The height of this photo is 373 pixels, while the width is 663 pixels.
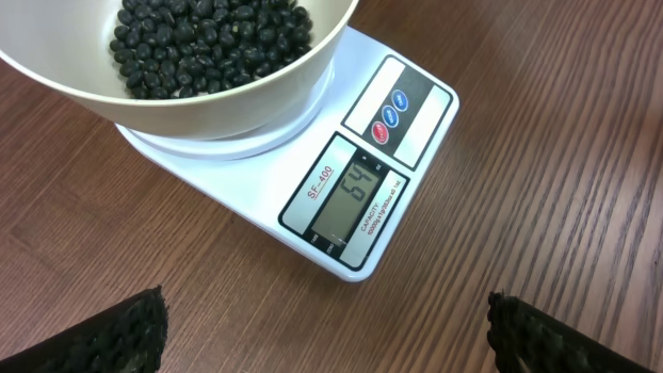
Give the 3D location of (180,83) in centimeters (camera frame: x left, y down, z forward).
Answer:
(8.5, -5.8, 19.6)

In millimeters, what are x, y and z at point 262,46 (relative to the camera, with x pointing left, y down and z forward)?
(40, -82, 203)

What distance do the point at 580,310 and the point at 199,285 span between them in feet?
0.781

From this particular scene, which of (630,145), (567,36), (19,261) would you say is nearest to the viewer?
(19,261)

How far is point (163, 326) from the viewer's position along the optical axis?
0.314 feet

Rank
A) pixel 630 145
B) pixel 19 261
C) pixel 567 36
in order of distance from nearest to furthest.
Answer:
pixel 19 261 → pixel 630 145 → pixel 567 36

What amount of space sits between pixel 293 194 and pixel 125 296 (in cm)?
11.2

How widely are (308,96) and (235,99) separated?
6.9cm

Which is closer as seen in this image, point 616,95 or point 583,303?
point 583,303

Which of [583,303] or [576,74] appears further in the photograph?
[576,74]

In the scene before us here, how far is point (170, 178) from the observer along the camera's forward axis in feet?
0.728

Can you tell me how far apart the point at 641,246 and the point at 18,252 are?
39.8 centimetres

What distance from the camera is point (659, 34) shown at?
0.303 meters

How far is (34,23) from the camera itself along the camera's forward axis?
0.159 m

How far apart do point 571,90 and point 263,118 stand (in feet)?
0.838

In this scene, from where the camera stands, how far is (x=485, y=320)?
0.688ft

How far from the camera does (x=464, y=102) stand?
26.0cm

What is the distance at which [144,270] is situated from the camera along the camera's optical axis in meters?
0.202

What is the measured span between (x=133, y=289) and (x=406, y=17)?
0.278 metres

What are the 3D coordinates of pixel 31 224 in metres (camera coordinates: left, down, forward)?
(0.179, 0.023, 0.206)

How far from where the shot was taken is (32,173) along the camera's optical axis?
0.707 feet

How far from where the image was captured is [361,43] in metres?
0.241
